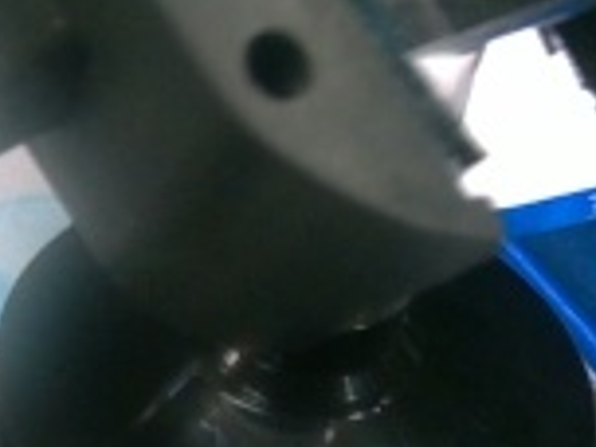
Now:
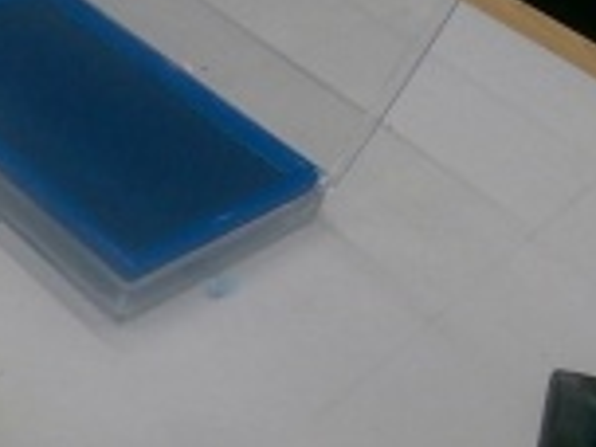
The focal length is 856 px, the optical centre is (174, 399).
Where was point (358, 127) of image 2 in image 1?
out of view
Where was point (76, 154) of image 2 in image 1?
out of view
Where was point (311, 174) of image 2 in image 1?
out of view
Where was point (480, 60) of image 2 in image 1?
out of view
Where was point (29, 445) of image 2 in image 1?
out of view
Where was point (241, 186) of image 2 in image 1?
out of view
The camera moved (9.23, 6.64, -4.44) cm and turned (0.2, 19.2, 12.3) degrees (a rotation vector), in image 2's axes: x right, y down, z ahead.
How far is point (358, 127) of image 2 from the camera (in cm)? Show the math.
Same point in image 1: out of view, so can't triangulate
Estimated depth ≈ 26.0 cm
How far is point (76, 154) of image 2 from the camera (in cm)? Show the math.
Same point in image 1: out of view, so can't triangulate
Estimated depth ≈ 23.9 cm
